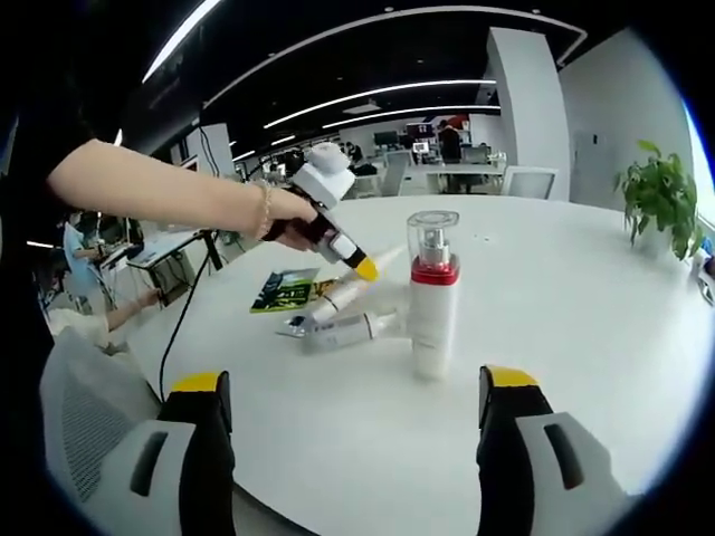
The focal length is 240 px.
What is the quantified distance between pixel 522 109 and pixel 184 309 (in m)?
3.107

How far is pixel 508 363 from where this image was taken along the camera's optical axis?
21.1cm

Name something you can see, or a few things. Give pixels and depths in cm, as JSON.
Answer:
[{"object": "tube", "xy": [355, 285], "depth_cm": 35.6}, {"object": "red-banded bottle", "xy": [432, 313], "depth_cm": 18.5}, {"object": "table", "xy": [537, 302], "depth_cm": 28.2}]

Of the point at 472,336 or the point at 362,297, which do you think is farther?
the point at 362,297

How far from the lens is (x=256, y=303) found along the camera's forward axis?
0.432 meters

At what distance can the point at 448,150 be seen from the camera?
3677 mm

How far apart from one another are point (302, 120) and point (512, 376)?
20.204 feet

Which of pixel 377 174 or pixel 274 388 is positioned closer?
pixel 274 388

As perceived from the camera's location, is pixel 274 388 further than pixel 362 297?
No

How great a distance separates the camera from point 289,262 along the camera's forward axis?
1.925 ft

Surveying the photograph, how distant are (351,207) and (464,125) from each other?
567.9cm

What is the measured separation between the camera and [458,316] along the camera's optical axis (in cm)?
30.4

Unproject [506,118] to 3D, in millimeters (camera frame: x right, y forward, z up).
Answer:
(1819, 1957, 1793)

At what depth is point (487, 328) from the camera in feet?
0.883

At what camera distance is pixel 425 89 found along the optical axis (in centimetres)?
418.8

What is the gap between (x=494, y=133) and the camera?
4.493 meters

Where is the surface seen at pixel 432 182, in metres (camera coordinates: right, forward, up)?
(0.879, 2.423, 0.967)

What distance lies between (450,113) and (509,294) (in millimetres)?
6244
